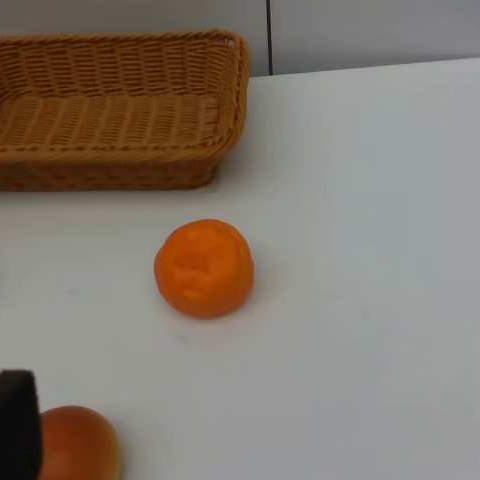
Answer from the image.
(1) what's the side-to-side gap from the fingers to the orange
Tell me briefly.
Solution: 3.4 cm left, more or less.
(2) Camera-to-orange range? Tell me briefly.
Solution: Depth: 41.8 cm.
